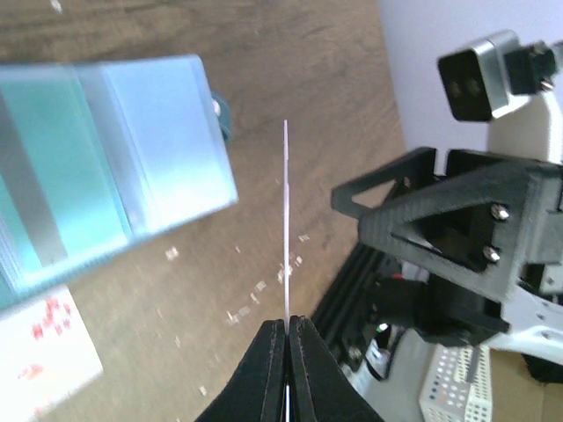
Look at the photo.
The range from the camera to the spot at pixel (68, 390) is 17.9 cm.
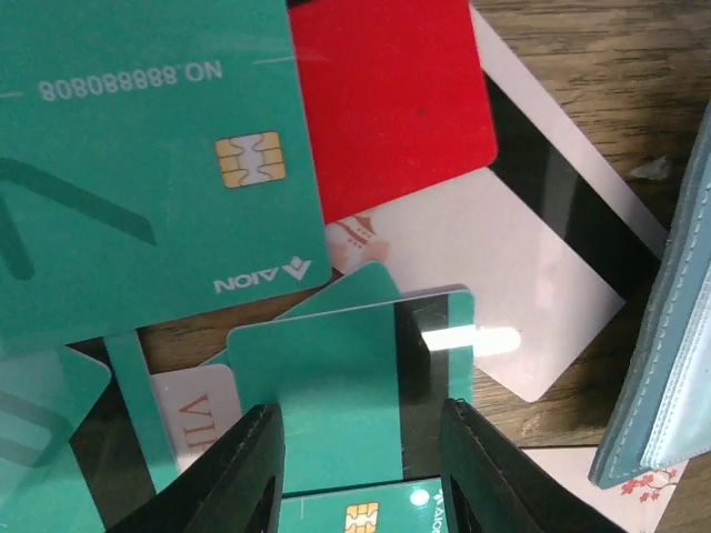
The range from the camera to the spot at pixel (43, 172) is 6.9 cm.
